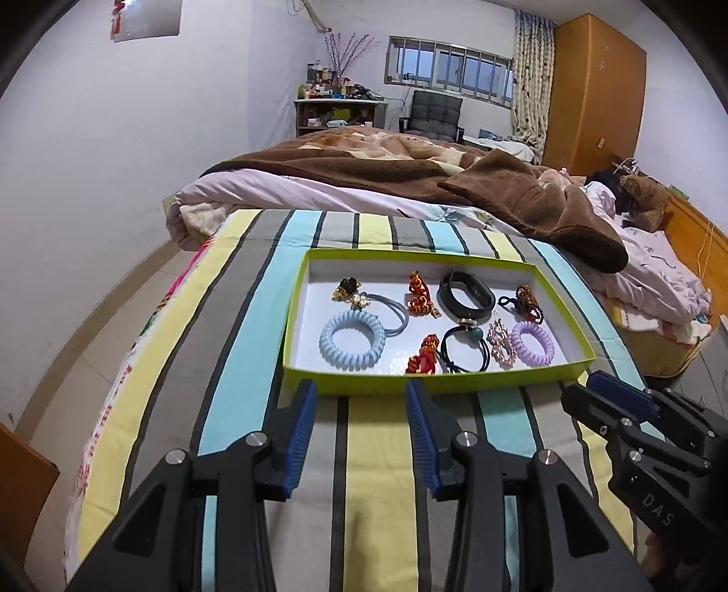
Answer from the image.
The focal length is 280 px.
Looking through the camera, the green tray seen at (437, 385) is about 190 mm away.
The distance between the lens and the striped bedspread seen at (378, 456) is 168 mm.
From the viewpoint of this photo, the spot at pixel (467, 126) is 2009 mm away.
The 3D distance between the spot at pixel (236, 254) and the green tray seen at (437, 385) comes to 280 mm.
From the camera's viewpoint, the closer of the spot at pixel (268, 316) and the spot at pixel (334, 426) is the spot at pixel (334, 426).
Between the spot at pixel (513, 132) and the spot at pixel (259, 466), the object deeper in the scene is the spot at pixel (513, 132).
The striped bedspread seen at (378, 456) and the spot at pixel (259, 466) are 119 mm apart.
